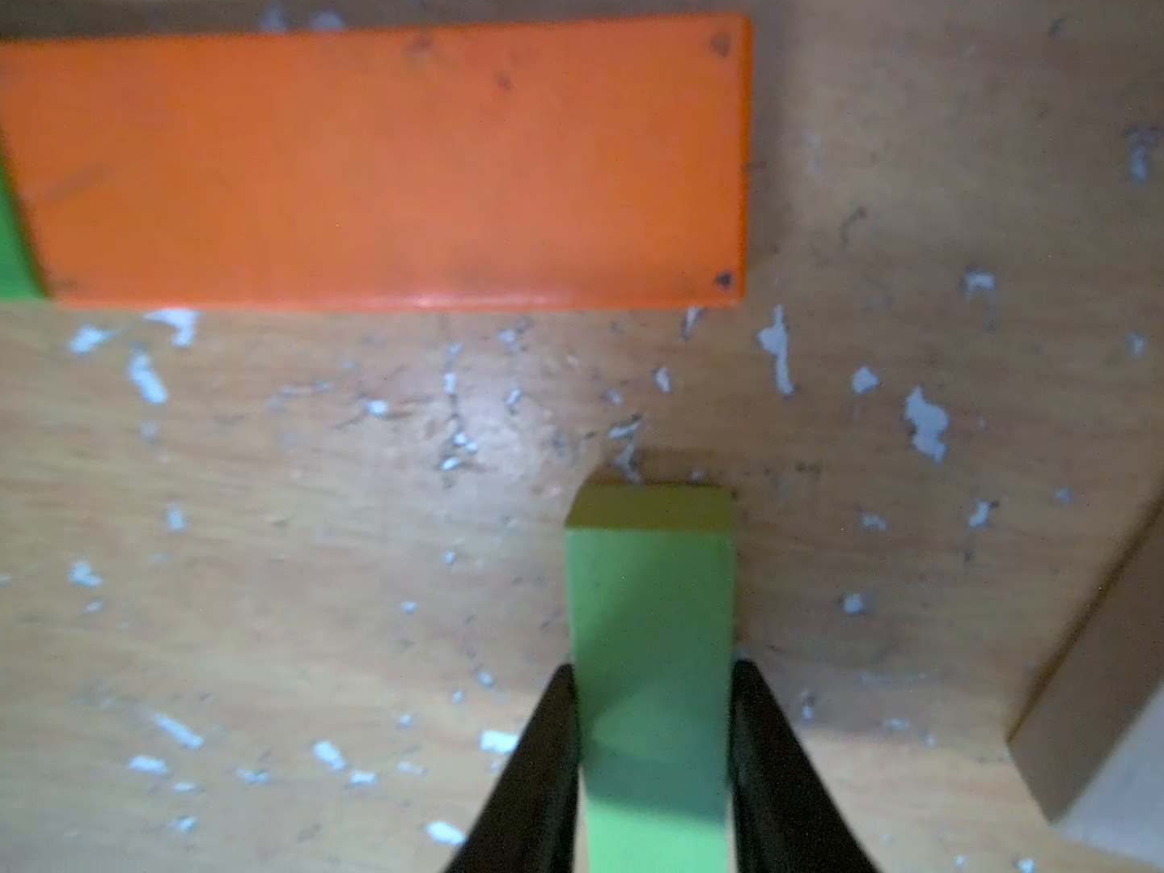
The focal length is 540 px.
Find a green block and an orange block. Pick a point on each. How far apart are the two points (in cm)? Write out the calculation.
Green block: pixel (652, 547), depth ≈ 7.7 cm
Orange block: pixel (517, 167), depth ≈ 6.2 cm
Difference in the image plane ≈ 4.7 cm
Depth difference = 7.7 - 6.2 = 1.5 cm
Straight-line distance = √(difference in the image plane² + depth difference²) = √(4.7² + 1.5²) = 4.9 cm
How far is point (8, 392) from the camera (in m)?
0.09
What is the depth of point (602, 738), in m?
0.09
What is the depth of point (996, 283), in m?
0.07
